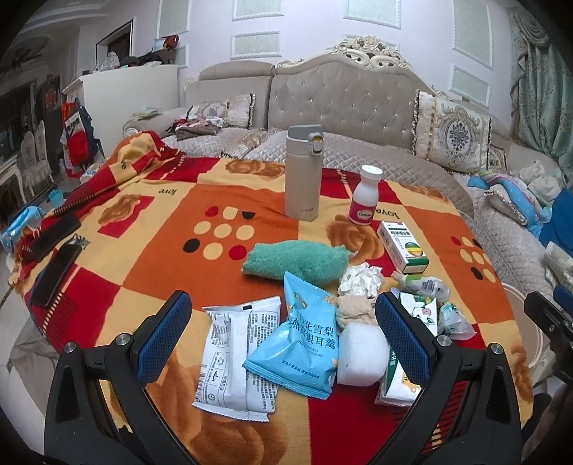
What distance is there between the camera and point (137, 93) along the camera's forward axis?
48.79 inches

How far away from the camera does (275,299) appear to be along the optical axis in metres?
0.239

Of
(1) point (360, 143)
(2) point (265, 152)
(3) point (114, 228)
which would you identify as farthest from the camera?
(1) point (360, 143)

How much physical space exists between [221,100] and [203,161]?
4.229 ft

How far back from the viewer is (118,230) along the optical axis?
1.182 ft

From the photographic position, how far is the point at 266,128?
1644 millimetres

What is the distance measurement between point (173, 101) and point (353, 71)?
1705 mm

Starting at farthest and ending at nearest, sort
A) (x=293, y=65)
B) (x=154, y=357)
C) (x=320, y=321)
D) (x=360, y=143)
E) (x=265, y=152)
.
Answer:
(x=293, y=65) > (x=360, y=143) > (x=265, y=152) > (x=320, y=321) > (x=154, y=357)

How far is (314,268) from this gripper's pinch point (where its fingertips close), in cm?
13.2

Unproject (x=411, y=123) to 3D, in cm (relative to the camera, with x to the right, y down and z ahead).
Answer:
(91.7, -79.3, 124.9)

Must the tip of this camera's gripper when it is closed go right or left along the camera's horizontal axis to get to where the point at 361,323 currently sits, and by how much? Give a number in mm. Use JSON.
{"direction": "right", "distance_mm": 75}

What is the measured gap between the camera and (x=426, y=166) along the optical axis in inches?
43.41

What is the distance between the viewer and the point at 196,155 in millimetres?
1187

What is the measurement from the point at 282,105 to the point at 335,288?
162.5cm

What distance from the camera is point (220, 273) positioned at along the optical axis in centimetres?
29.8

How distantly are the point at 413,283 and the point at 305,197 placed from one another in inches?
8.92

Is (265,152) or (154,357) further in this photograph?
(265,152)

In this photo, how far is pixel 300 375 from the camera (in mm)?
166

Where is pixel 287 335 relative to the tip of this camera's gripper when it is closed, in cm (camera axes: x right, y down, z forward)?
(0.4, 5.8, 5.5)

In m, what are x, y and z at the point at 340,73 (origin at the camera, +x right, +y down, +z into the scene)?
(0.412, -1.174, 1.265)

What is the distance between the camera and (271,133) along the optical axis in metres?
1.493

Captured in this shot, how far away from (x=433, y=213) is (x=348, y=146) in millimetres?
866

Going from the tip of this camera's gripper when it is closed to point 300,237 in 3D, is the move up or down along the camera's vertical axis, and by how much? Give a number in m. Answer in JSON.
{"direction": "up", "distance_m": 0.029}

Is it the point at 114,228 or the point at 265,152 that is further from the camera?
the point at 265,152

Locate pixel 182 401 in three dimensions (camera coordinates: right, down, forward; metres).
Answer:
(-0.101, 0.166, 0.154)

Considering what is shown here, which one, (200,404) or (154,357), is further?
(200,404)

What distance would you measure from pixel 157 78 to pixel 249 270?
2.148 metres
